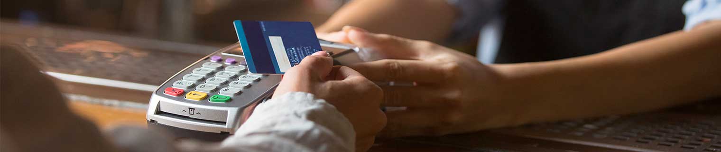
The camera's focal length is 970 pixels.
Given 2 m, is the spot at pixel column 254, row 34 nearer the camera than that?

Yep.

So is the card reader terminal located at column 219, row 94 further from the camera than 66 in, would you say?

Nope.

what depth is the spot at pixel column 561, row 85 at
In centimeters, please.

Roughly 95.8 cm.

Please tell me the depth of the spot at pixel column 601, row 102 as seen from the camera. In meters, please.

Roughly 0.967 m.

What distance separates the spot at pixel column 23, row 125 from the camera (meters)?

Roughly 0.527 m.

